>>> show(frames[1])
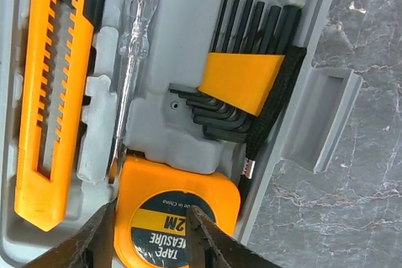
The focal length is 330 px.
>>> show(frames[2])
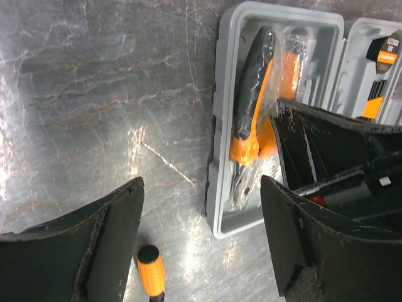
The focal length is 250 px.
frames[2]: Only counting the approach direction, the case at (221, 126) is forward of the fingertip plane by 56 millimeters.
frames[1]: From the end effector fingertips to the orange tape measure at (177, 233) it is 17 millimeters.
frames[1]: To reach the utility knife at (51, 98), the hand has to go left.
